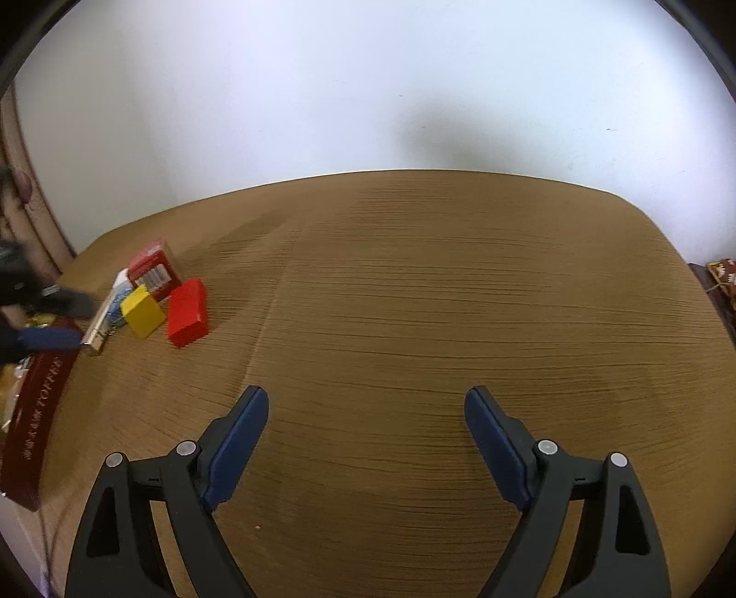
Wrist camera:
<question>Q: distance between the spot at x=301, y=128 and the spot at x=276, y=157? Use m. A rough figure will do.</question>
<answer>approximately 0.06 meters</answer>
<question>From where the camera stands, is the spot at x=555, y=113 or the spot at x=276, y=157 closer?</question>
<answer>the spot at x=555, y=113</answer>
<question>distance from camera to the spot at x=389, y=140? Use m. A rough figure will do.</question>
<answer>approximately 0.32 meters</answer>
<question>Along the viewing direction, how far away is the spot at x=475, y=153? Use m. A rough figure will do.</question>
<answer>approximately 0.30 meters</answer>
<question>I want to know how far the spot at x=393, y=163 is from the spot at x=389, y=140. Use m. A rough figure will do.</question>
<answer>approximately 0.03 meters</answer>
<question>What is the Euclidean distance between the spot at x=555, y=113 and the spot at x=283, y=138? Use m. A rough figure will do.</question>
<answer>approximately 0.37 meters</answer>
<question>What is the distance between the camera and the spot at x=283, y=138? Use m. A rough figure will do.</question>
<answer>approximately 0.33 meters</answer>
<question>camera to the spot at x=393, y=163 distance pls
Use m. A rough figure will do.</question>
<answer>approximately 0.34 meters</answer>
